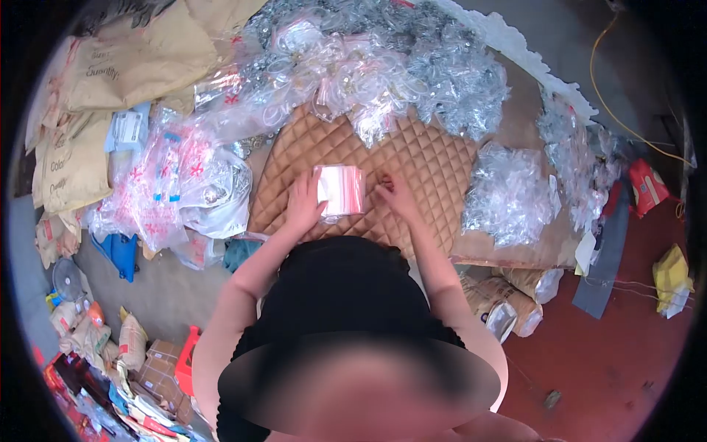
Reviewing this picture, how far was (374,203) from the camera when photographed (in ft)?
2.11

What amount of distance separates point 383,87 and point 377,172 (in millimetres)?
246

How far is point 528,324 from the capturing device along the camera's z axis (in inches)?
46.89

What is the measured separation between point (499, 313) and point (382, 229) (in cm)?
128.8

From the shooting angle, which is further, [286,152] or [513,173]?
[513,173]

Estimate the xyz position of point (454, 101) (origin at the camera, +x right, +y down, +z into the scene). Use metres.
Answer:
(0.293, -0.375, 0.564)

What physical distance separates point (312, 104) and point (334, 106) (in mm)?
59

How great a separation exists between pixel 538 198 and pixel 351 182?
2.272 ft

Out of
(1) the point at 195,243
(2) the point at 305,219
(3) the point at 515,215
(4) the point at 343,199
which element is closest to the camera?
(2) the point at 305,219

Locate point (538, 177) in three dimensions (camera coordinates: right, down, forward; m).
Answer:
(0.674, -0.183, 0.630)

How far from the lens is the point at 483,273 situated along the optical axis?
1.64 m

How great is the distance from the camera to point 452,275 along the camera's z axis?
0.43 meters

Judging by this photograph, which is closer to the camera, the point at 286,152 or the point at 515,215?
the point at 286,152

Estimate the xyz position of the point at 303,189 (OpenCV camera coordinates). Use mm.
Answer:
(-128, -87, 521)

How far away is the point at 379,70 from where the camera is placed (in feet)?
1.66

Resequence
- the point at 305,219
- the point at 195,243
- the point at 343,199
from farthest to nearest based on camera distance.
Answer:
the point at 195,243
the point at 343,199
the point at 305,219

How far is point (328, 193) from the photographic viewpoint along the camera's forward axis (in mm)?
601

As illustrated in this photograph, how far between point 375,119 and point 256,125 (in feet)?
1.04

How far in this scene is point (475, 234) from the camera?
2.344 ft

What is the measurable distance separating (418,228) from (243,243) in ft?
2.49

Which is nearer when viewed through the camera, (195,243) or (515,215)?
(515,215)

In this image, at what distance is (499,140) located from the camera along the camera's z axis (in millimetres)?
639

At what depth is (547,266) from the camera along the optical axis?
94.6 centimetres
